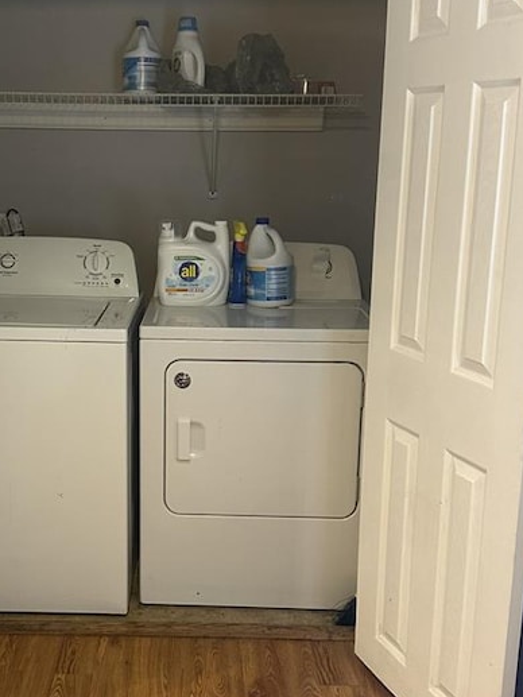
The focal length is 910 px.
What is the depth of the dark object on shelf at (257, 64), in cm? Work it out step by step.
Endpoints: (229, 72), (291, 73)
Real span ≈ 21.3 cm
Span in the image = √((291 - 229)² + (73 - 72)²) = 62 px
Depth = focal length × real span / span in the image = 910 × 21.3 / 62 = 312.6 cm
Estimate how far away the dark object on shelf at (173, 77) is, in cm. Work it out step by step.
Endpoints: (157, 83), (203, 83)
Real span ≈ 16.1 cm
Span in the image = 203 - 157 = 46 px
Depth = focal length × real span / span in the image = 910 × 16.1 / 46 = 318.5 cm
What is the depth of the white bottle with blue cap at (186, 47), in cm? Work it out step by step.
Endpoints: (185, 16), (192, 88)
Real span ≈ 24.8 cm
Span in the image = √((192 - 185)² + (88 - 16)²) = 72 px
Depth = focal length × real span / span in the image = 910 × 24.8 / 72 = 313.4 cm
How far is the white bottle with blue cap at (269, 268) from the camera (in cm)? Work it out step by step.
Endpoints: (266, 219), (266, 307)
Real span ≈ 26.8 cm
Span in the image = 307 - 219 = 88 px
Depth = focal length × real span / span in the image = 910 × 26.8 / 88 = 277.1 cm
